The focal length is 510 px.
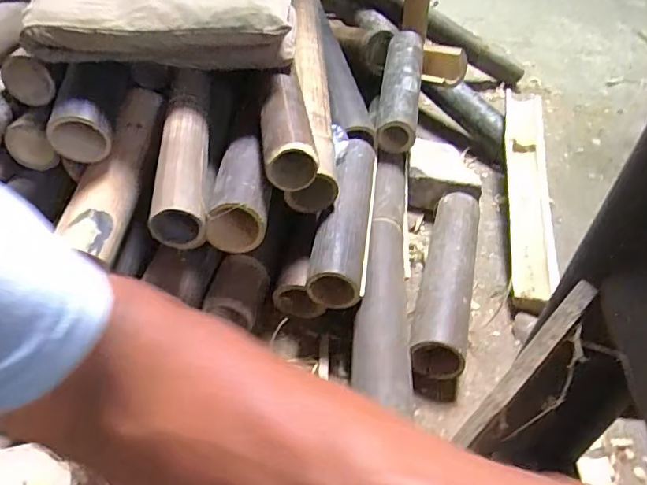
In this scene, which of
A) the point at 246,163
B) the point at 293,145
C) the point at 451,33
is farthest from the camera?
the point at 451,33

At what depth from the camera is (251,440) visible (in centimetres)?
19.1

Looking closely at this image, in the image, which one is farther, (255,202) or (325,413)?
(255,202)

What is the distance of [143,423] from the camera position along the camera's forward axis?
0.671 ft

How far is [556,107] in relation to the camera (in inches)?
43.06

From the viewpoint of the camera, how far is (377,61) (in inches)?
38.02

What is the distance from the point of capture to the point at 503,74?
113.4cm

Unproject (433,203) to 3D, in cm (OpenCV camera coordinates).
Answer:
(17.1, -6.1, 78.6)

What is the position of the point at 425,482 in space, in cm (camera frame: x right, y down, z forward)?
(3.2, 7.6, 15.9)

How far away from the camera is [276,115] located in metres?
0.548

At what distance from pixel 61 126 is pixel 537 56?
118.4 cm

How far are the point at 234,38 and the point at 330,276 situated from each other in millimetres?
285

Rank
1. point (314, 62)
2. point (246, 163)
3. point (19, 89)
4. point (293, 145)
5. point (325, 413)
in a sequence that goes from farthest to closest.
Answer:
point (314, 62)
point (19, 89)
point (246, 163)
point (293, 145)
point (325, 413)

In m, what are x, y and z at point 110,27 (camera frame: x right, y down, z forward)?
(-0.225, -0.228, 0.536)

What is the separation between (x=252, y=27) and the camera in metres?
0.550

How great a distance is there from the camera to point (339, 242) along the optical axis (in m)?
0.568

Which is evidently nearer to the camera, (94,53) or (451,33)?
(94,53)

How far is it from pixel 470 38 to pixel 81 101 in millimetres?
815

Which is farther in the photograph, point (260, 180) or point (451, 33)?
point (451, 33)

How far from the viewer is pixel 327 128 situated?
65.6 centimetres

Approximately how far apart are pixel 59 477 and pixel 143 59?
443mm

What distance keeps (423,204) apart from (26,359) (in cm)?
67.0

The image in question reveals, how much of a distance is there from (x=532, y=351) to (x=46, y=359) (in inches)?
9.70
